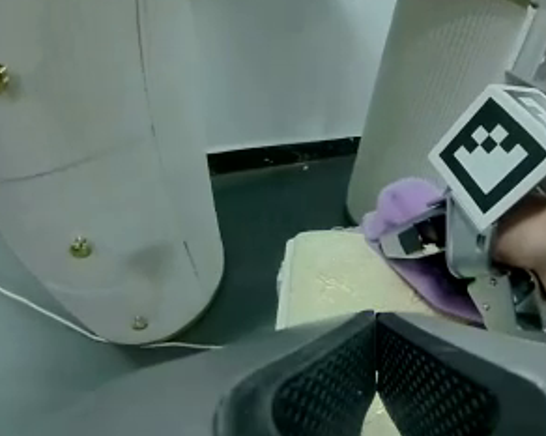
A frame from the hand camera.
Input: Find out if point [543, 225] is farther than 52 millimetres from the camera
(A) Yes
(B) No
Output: (A)
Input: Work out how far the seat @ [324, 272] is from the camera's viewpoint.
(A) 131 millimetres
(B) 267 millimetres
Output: (B)
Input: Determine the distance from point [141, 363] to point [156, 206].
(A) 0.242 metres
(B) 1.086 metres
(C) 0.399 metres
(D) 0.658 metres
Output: (C)
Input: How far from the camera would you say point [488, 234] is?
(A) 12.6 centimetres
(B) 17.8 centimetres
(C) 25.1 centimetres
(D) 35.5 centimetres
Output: (A)
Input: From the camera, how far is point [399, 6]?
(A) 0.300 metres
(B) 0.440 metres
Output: (B)
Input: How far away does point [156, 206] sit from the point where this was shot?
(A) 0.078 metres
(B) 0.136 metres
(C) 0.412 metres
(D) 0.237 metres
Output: (C)
